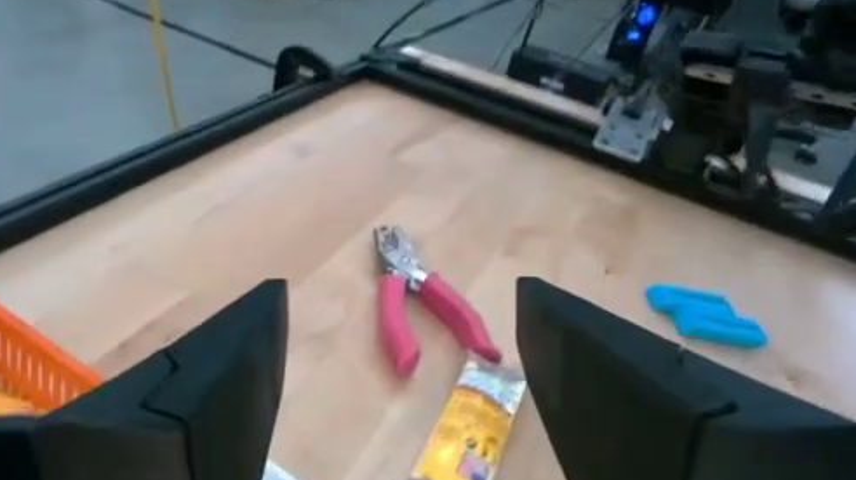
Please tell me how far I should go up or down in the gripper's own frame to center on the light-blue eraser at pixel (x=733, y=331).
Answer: 16.0 centimeters down
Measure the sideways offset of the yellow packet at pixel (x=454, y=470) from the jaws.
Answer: 4.0 centimeters to the right
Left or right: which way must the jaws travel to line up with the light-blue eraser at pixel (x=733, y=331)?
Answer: Right
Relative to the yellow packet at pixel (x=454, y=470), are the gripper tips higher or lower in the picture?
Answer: Higher
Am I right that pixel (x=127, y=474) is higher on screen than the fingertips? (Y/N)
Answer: N
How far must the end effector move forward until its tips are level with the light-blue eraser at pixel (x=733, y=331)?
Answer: Approx. 23.3 centimeters
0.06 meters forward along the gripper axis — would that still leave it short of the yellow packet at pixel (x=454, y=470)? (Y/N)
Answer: Y
